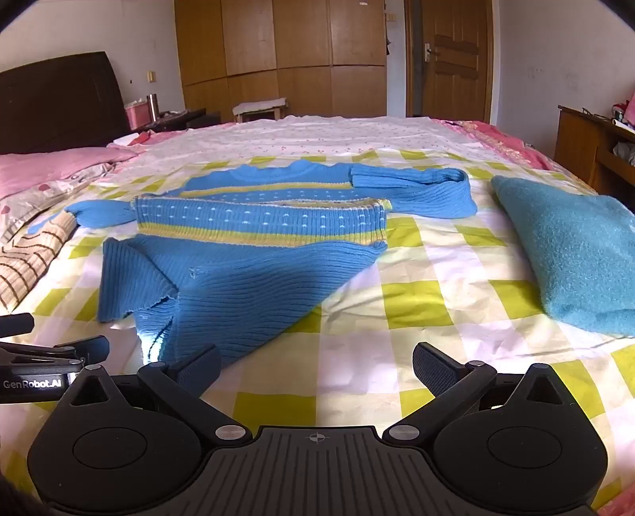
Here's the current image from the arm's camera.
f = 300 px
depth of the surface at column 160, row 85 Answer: About 171.2 cm.
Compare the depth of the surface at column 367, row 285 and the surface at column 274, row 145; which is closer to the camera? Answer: It looks like the surface at column 367, row 285 is nearer.
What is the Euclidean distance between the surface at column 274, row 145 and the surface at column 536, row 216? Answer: Best guess: 65.5 cm.
